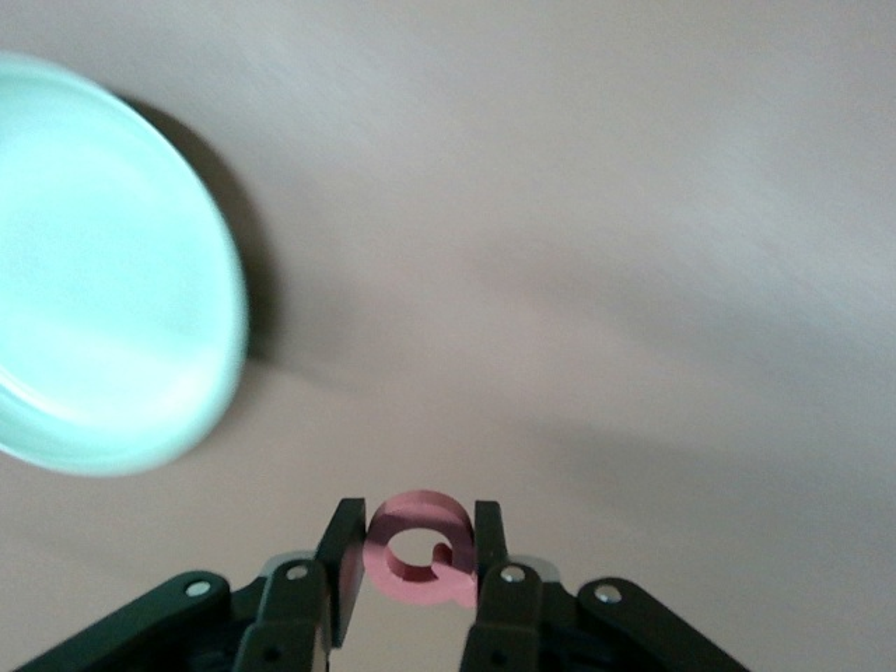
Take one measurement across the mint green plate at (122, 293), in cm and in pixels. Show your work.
Real size: about 18.3 cm
Edge pixels: (123, 104), (123, 472)
Apparent size = 472 - 104 = 368 px
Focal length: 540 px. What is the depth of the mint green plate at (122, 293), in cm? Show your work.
Distance from the camera = focal length * real size / apparent size = 540 * 18.3 / 368 = 26.9 cm
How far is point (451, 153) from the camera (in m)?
0.252
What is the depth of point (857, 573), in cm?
29.6
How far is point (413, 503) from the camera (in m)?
0.147
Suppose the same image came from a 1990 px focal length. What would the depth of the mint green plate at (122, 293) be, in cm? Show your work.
Distance from the camera = focal length * real size / apparent size = 1990 * 18.3 / 368 = 99.0 cm
